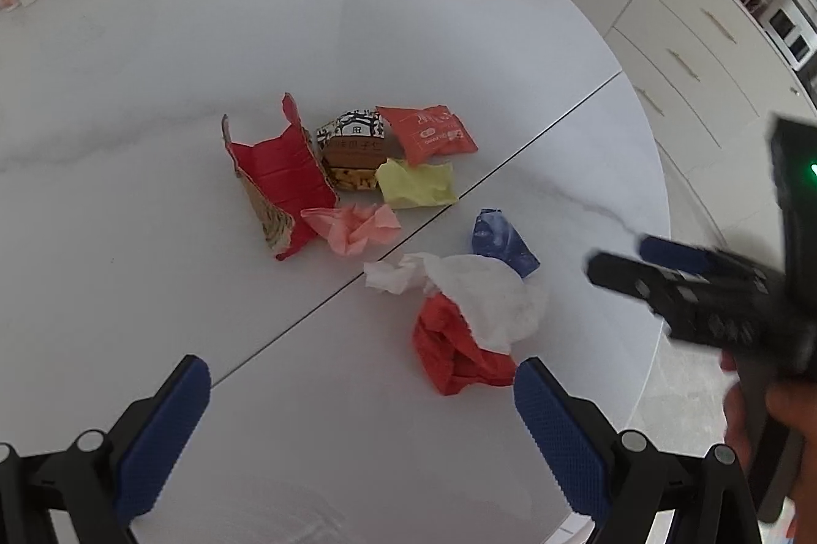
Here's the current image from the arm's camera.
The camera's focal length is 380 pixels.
- With the gripper camera view in mind, would the pink tissue at x=353, y=226 be wider than 0.6 inches?
- Yes
- Which horizontal direction in the frame leads the pink tissue at x=353, y=226 to the blue wrapper at x=502, y=243?
- Right
- What camera-frame translation would place the white tissue at x=482, y=301 exactly where the pink tissue at x=353, y=226 is (left/right, up/down, forward/back)?
- Left 3.0 inches / up 1.8 inches / forward 0.8 inches
- I need the blue wrapper at x=502, y=243 at the torn red carton at x=280, y=182. Do I move it left or right in the picture?
- Left
